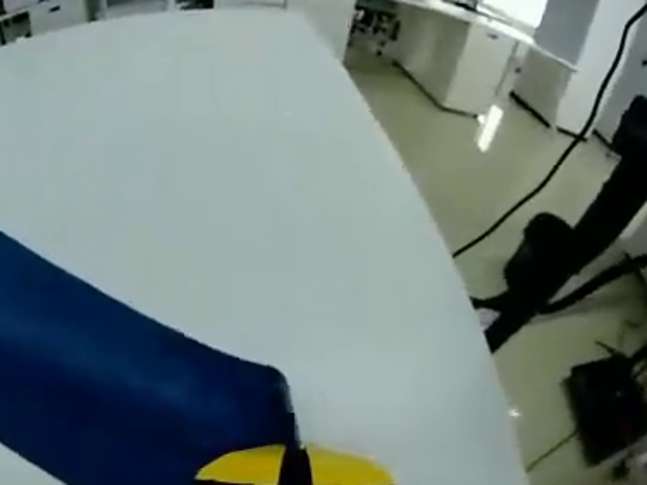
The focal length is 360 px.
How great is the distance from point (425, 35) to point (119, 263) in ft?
9.79

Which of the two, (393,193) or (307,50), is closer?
(393,193)

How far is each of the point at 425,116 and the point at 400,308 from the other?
2389 mm

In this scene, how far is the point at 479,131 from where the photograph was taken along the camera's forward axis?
7.662 ft

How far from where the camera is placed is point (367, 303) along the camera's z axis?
18.0 centimetres

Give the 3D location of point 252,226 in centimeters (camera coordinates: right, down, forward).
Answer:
(-4.1, -1.0, 20.7)

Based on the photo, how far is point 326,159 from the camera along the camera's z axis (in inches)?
10.64

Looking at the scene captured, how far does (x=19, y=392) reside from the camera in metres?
0.11

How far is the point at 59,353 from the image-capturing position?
0.400 ft

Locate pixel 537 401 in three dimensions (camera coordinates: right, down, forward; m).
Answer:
(0.747, 0.514, 1.001)

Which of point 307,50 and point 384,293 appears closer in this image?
point 384,293

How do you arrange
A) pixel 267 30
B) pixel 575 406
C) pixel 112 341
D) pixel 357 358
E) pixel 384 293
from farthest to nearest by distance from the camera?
pixel 575 406 > pixel 267 30 > pixel 384 293 > pixel 357 358 > pixel 112 341

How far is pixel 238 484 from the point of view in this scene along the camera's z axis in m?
0.07

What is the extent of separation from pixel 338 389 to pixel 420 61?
9.843ft

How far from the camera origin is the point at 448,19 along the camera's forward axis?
2.17 metres

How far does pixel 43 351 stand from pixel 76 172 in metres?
0.16

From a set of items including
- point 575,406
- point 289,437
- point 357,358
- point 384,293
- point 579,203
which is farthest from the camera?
point 579,203

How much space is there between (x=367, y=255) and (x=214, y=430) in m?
0.12

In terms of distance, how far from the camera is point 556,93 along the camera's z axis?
8.702 feet

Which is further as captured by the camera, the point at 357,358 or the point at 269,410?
the point at 357,358

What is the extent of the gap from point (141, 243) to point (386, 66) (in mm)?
3180

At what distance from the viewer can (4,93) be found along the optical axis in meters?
0.34

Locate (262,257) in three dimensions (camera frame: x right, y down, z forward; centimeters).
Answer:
(-3.2, 0.8, 19.1)
